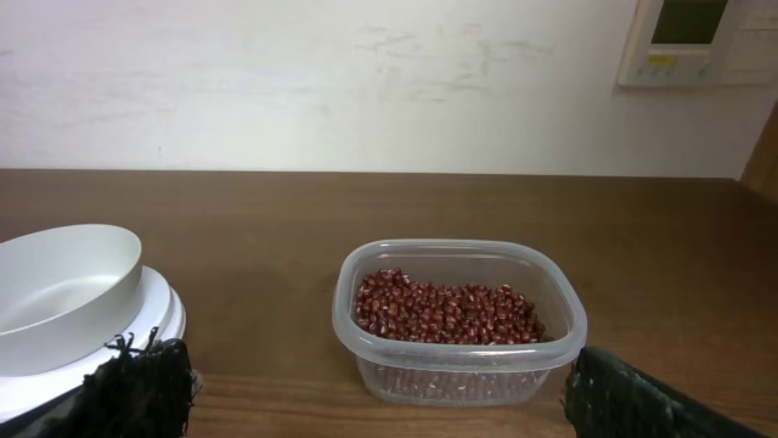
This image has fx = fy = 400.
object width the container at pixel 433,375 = 156 millimeters
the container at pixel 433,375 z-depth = 240 millimeters
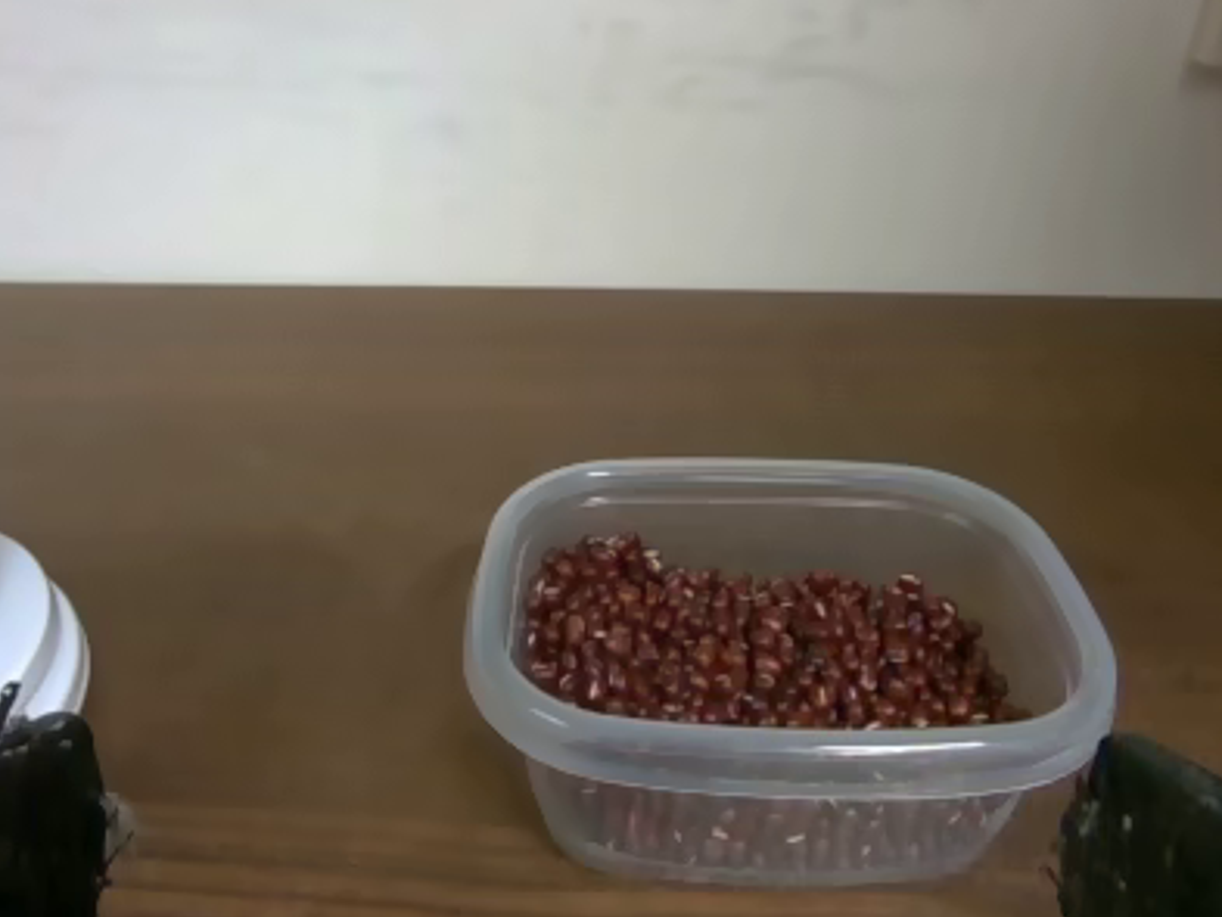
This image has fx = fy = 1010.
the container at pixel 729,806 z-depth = 240 millimeters
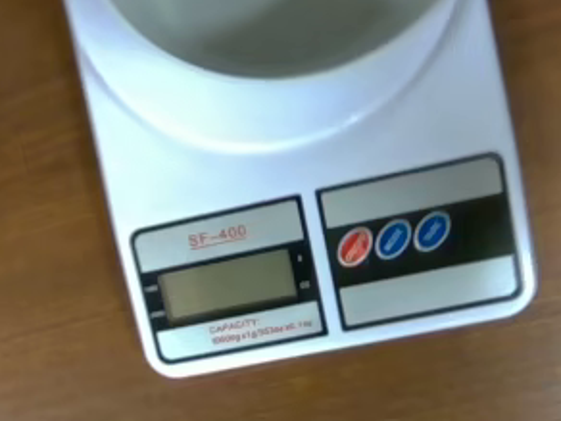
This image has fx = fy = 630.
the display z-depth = 244 millimeters
